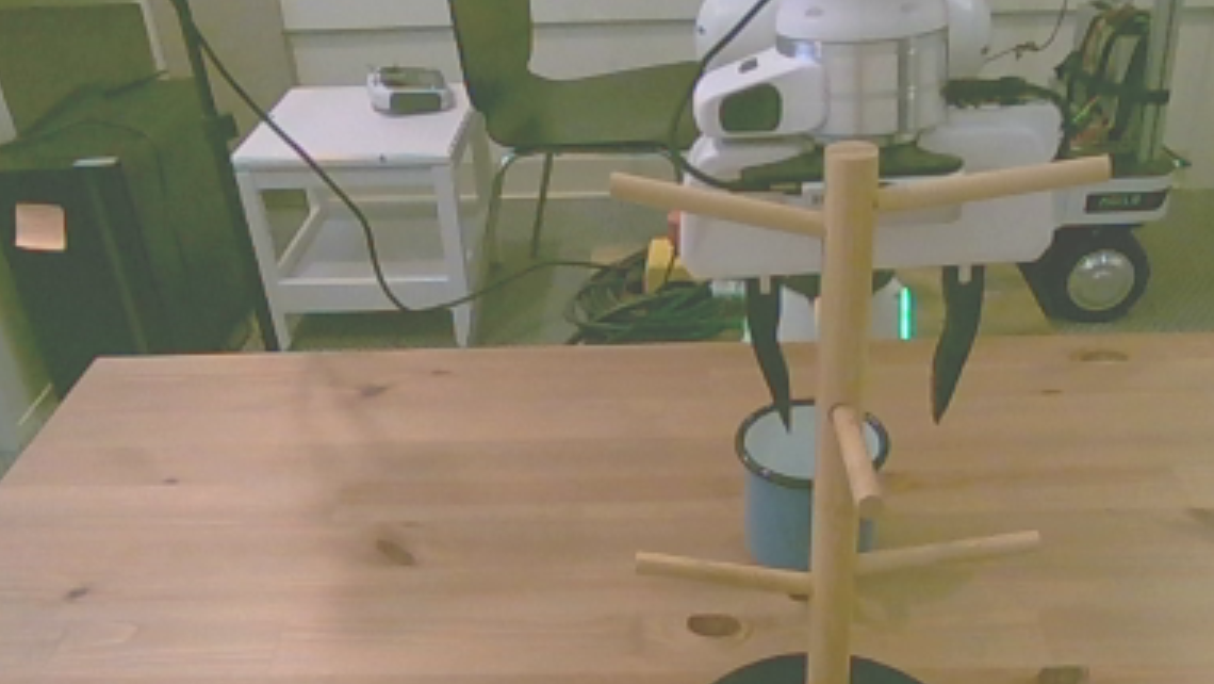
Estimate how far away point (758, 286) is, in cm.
67.9
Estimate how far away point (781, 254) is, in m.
0.663
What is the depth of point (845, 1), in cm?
58.2
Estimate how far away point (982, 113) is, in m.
0.638
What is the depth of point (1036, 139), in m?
0.629
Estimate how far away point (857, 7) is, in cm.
58.2
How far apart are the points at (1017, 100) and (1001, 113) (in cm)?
1.0
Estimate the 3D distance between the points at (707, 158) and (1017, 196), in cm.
16.3
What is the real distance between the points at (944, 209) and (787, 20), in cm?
12.8
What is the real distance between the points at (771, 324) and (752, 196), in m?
0.076
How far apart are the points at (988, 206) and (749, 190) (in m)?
0.125
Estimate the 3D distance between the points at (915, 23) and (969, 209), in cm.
10.6
